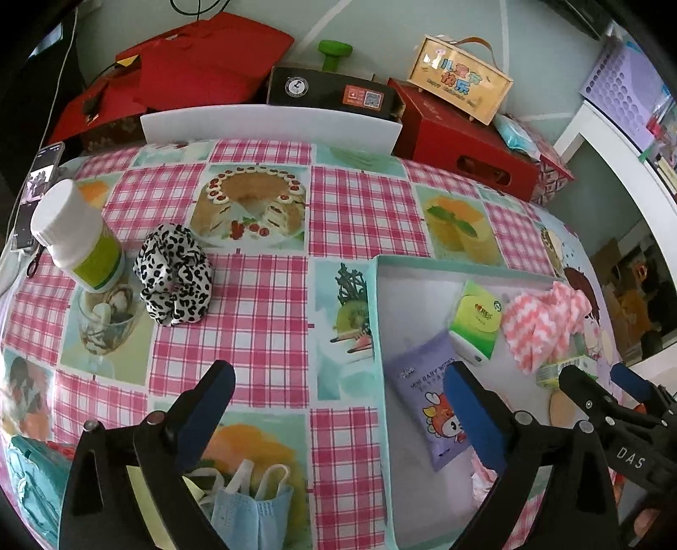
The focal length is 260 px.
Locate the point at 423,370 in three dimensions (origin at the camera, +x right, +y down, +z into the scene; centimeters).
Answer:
(6.3, 5.8, 17.5)

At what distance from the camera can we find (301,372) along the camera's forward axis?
0.582ft

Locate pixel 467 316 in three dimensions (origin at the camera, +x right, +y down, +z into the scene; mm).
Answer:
(108, 21, 195)

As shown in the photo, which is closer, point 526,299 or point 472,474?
point 472,474

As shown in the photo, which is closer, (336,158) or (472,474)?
(472,474)

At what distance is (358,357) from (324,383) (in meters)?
0.032

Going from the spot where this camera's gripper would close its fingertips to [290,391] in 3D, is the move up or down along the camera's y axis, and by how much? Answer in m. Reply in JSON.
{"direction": "down", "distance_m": 0.035}

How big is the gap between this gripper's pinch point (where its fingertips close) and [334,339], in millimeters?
63

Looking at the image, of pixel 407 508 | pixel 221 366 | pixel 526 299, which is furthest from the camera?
pixel 526 299

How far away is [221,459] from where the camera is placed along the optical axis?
0.137 metres

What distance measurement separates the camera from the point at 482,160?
391 mm

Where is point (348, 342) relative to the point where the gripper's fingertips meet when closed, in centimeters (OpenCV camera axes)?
(0.9, 0.4, 6.4)

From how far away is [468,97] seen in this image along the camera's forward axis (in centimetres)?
36.7

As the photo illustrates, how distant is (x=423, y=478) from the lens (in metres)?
0.152

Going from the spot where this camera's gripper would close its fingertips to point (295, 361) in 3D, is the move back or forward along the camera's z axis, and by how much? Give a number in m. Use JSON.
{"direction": "forward", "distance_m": 0.049}

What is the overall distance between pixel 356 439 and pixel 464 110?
0.584 metres

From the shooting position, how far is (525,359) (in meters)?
0.207

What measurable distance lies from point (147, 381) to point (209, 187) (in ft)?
0.646

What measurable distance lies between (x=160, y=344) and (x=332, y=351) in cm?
13.5

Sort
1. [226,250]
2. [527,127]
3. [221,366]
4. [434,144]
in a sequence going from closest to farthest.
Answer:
[221,366], [226,250], [434,144], [527,127]

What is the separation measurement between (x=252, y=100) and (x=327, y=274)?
0.931ft

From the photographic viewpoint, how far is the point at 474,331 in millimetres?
190

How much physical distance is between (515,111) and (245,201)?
0.773 m

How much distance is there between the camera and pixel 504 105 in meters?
0.468

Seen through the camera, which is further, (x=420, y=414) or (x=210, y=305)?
(x=210, y=305)

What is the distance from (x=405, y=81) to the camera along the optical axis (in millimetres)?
462

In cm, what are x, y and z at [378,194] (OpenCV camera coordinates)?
(4.6, -10.7, 27.3)
